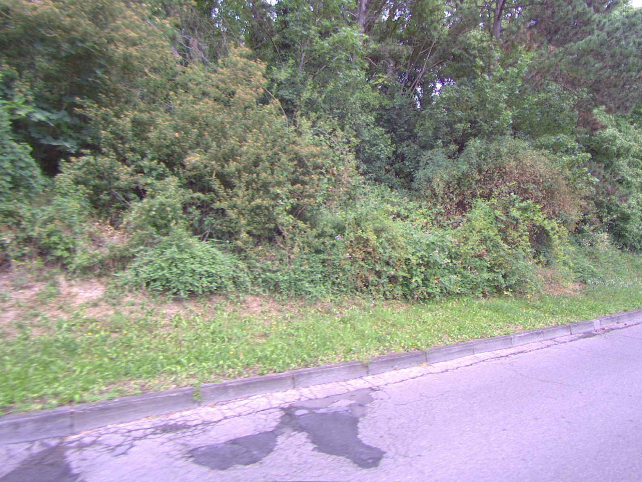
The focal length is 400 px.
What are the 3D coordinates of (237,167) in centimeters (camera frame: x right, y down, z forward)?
(-141, -119, 660)

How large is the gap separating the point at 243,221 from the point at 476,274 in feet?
16.5

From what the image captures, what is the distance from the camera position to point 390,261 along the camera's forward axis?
715 cm

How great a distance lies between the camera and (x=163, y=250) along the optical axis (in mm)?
5295

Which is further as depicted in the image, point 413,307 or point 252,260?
point 413,307

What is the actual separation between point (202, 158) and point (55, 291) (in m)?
2.97

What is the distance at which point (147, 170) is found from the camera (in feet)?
18.9

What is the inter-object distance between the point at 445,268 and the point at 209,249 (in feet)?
15.7

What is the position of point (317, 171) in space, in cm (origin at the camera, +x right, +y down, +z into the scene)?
(-6, -113, 667)

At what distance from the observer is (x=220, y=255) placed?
19.2ft

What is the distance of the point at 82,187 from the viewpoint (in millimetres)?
6184

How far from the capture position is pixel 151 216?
570 centimetres

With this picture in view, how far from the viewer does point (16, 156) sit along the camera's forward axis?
5.20 m

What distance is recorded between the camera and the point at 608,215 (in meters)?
15.5

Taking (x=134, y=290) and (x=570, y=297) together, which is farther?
(x=570, y=297)

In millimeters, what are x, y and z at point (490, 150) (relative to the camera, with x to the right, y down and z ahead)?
(4178, -2147, 9978)

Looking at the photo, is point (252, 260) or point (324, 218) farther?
point (324, 218)

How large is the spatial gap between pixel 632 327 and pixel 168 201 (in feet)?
29.0

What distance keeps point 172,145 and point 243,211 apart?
5.16ft

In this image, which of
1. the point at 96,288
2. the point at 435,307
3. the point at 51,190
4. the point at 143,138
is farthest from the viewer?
the point at 435,307

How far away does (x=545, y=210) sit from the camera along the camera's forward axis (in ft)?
32.3

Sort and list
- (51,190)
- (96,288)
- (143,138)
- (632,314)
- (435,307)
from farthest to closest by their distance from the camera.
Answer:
1. (632,314)
2. (435,307)
3. (143,138)
4. (51,190)
5. (96,288)

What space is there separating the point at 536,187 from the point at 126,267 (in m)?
9.16
